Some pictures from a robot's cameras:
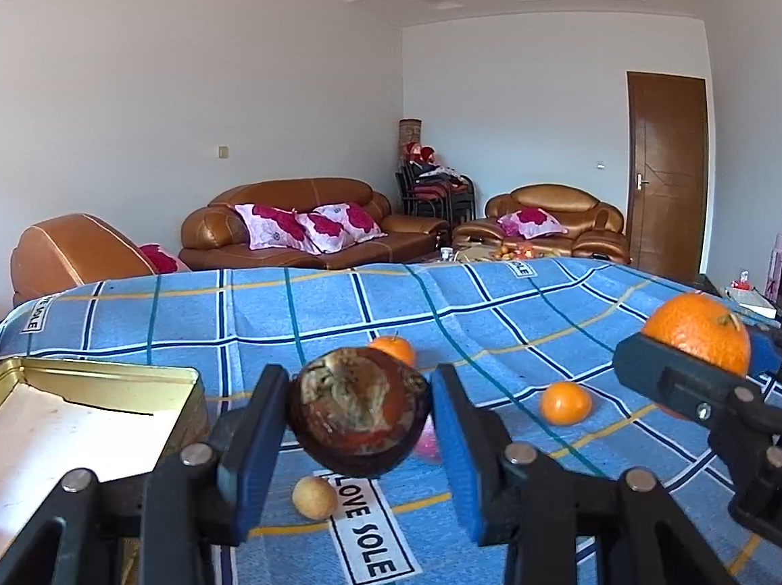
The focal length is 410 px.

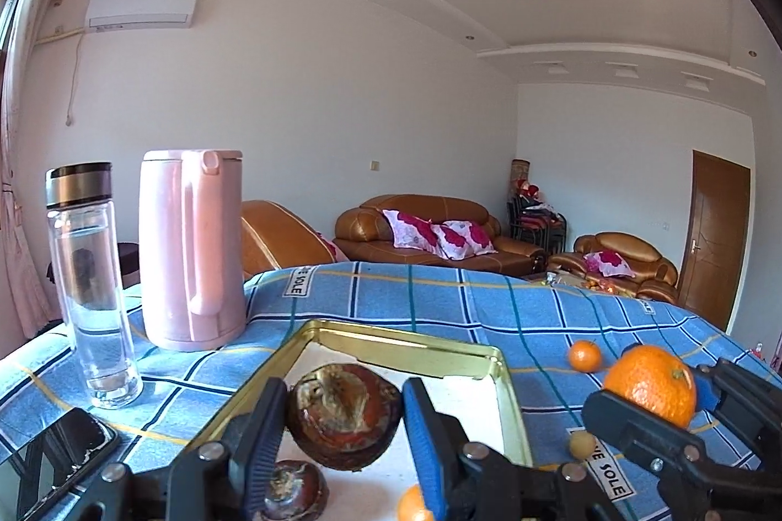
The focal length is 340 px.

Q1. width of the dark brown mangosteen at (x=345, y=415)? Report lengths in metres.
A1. 0.038 metres

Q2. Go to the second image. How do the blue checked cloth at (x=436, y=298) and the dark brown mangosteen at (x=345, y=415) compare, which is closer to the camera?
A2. the dark brown mangosteen

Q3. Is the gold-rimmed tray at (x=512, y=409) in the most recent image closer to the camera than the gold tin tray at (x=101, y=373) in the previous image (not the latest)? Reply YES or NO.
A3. YES

